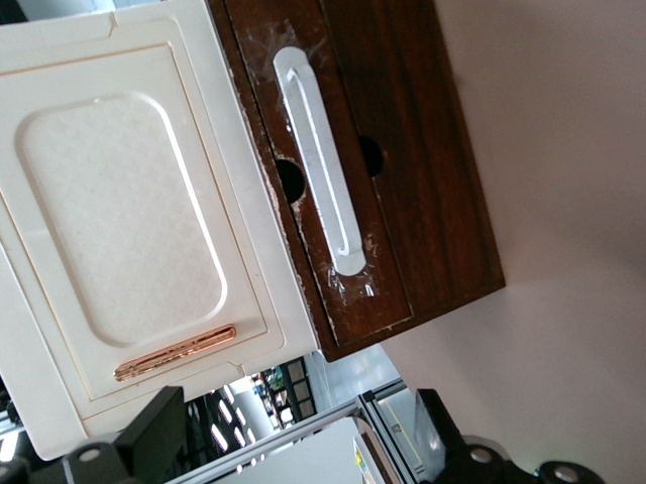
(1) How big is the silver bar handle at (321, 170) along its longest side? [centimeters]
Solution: 20.7 centimeters
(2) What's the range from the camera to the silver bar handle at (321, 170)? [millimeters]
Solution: 341 millimeters
